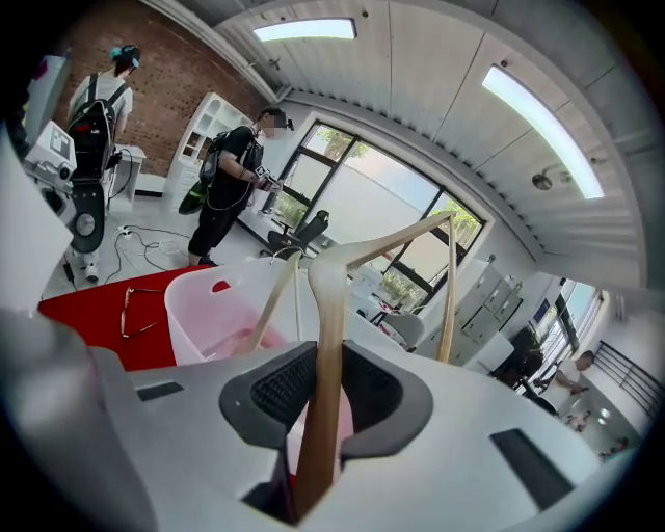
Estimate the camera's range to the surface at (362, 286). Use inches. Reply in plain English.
Looking through the camera, the surface at (362, 286) is about 83.4 inches away.
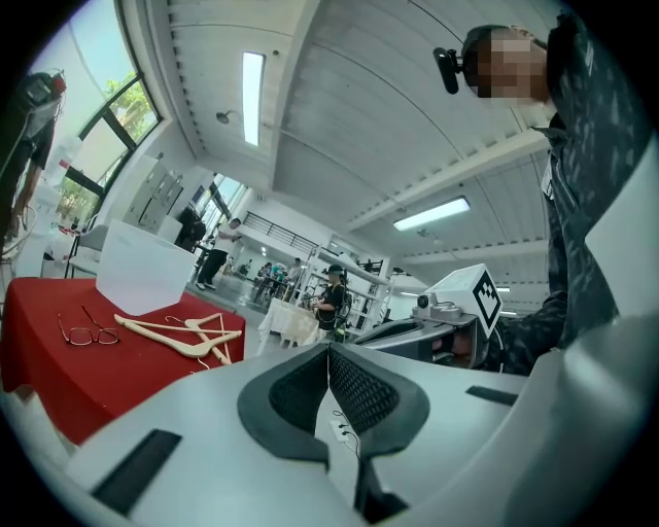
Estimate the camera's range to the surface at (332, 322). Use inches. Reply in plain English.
Looking through the camera, the surface at (332, 322) is about 81.2 inches away.
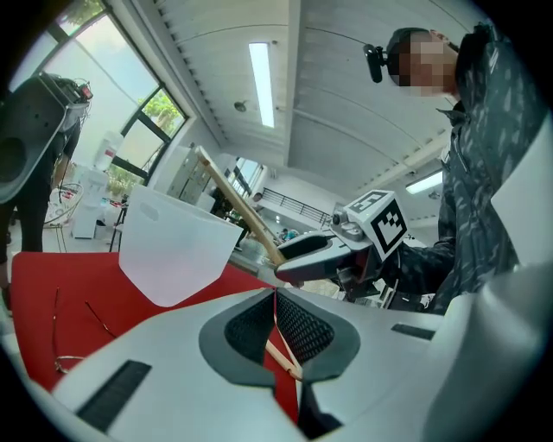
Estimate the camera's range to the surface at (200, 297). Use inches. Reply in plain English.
Looking through the camera, the surface at (200, 297) is about 13.8 inches away.
